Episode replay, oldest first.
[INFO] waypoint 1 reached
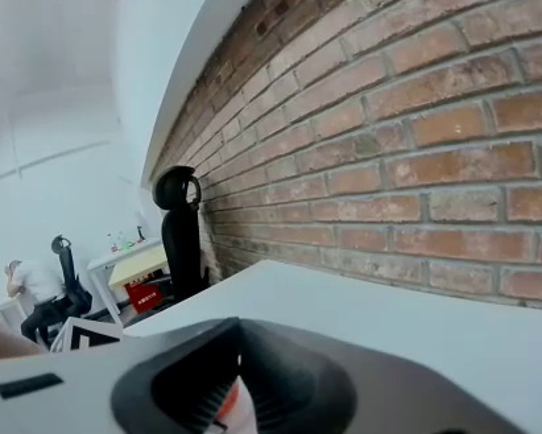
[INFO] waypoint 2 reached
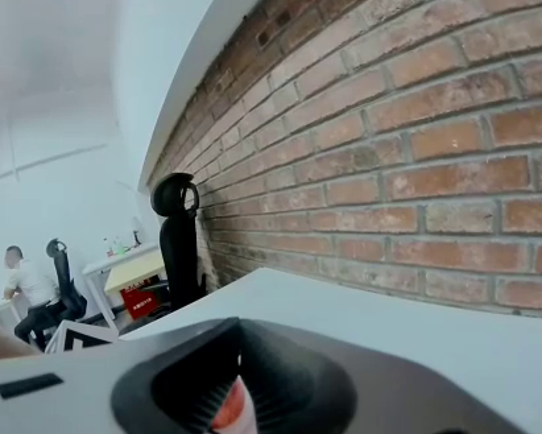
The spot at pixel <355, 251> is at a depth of 39.9 cm.
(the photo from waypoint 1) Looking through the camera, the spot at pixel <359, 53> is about 26.7 cm away.
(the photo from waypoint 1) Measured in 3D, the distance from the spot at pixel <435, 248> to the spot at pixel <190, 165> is 99.6 cm.
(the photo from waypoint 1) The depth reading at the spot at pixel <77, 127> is 160.6 cm.
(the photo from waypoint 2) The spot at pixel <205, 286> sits 84.3 cm from the camera.
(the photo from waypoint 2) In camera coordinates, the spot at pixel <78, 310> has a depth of 128.1 cm.
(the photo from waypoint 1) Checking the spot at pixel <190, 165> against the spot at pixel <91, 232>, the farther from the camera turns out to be the spot at pixel <91, 232>.
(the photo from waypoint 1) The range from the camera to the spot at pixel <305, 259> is 52.8 cm.
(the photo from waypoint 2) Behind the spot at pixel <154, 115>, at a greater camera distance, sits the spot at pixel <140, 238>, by 127.1 cm.
